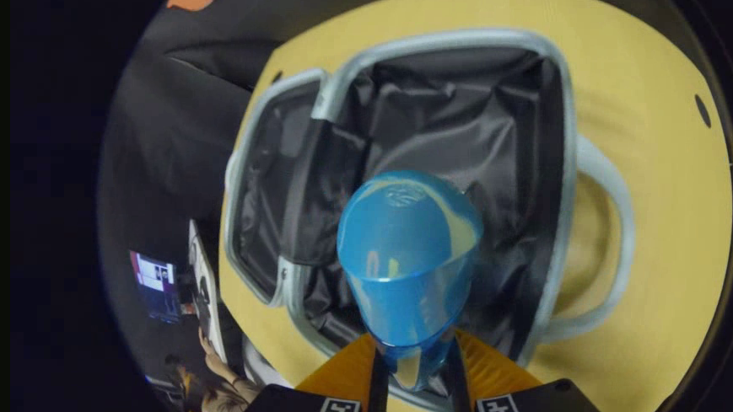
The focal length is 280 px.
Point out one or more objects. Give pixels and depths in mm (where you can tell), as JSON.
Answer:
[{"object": "blue bottle", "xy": [406, 263], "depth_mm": 59}, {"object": "open suitcase", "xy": [563, 153]}]

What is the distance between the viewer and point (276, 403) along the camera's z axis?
2.45 inches

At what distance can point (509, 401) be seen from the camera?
0.176ft

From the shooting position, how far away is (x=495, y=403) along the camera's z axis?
2.15 inches

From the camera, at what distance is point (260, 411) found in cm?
5.6

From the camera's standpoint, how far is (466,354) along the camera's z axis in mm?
96

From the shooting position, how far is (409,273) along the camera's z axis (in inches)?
2.30

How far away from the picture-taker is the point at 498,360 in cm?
8.6

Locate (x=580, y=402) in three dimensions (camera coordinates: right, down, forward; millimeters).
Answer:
(59, 65, 41)

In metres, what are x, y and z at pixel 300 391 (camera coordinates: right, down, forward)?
(-0.025, 0.068, 0.071)

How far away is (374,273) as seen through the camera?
61 millimetres
